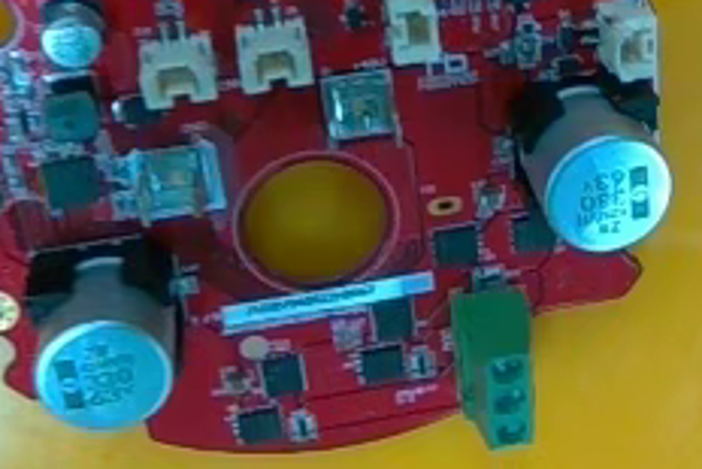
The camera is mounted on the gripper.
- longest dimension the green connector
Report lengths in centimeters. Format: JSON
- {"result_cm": 2.1}
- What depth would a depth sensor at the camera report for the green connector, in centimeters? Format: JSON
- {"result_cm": 15.6}
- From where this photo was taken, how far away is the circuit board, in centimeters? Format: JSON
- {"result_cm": 13.8}
